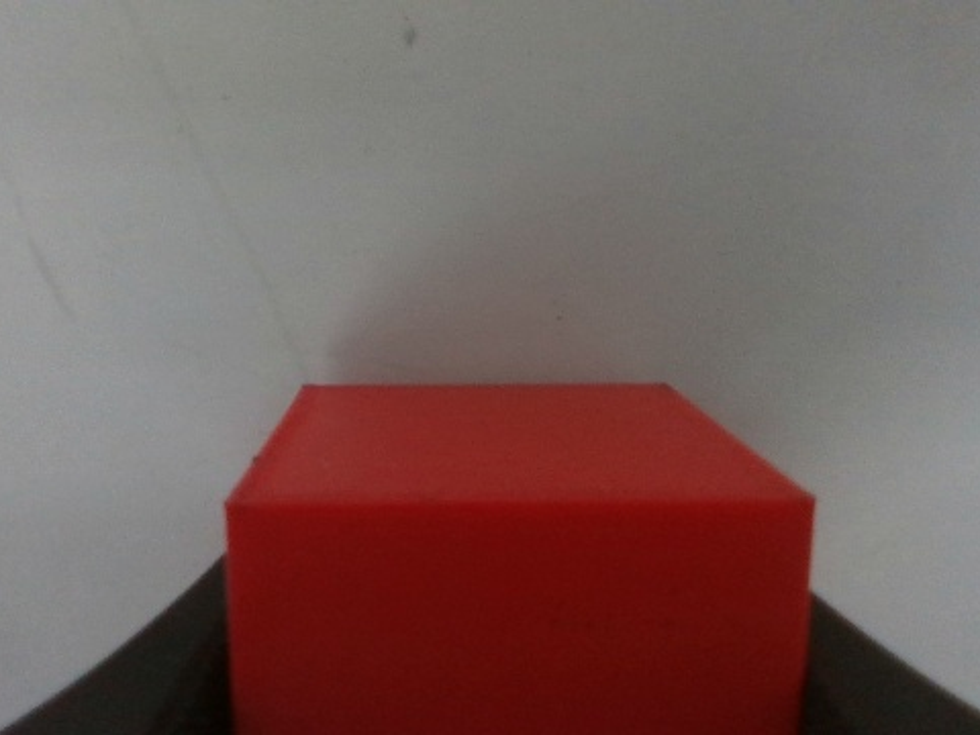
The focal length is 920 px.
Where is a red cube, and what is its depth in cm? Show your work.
Position in the image: (517, 560)
Opposite edges: (229, 560), (807, 560)
Size in pixels = 807 - 229 = 578 px
Physical size ~ 5.4 cm
Depth = focal length * physical size / size in pixels = 920 * 5.4 / 578 = 8.6 cm
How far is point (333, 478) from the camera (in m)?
0.09
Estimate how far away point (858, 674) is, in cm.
8.3
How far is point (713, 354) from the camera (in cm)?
13.1
